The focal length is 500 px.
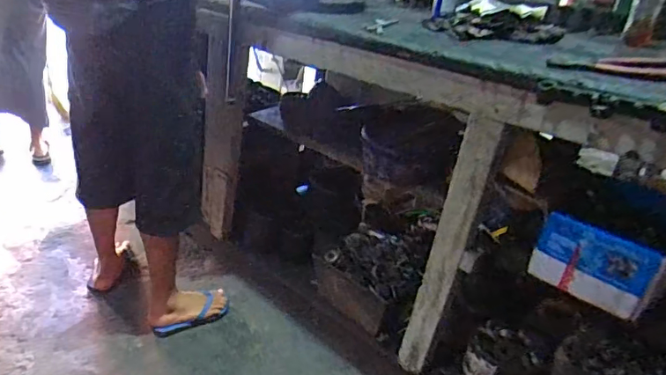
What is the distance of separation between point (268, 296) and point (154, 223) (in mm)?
479

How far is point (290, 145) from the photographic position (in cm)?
161.0

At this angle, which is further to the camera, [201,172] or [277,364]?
[201,172]

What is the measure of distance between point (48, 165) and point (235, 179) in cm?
103.0

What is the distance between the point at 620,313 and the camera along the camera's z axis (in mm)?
982

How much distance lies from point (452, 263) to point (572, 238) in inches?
8.98

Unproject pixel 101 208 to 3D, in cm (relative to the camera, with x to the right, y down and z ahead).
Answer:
(-63.7, 5.7, 130.3)

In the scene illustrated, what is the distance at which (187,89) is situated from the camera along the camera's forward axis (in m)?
1.132

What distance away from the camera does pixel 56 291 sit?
1.399 meters

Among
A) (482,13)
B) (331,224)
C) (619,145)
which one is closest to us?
(619,145)

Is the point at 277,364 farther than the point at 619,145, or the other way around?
the point at 277,364

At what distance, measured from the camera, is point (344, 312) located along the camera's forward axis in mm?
1375

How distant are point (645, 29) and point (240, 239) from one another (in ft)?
3.866

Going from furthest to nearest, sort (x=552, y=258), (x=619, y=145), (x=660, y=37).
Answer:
(x=660, y=37)
(x=552, y=258)
(x=619, y=145)

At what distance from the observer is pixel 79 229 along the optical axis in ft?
5.526

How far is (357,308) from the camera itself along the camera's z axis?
4.393ft

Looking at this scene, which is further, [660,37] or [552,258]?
[660,37]

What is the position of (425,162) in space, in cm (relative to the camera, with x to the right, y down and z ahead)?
(23.1, -6.5, 139.2)

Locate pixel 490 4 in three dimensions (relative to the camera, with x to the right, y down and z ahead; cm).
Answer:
(32.5, -39.1, 116.5)

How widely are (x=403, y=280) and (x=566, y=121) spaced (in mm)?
598

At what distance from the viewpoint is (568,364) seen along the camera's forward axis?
1.067 metres

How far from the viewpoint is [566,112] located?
34.95 inches

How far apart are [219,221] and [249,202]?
12.0cm
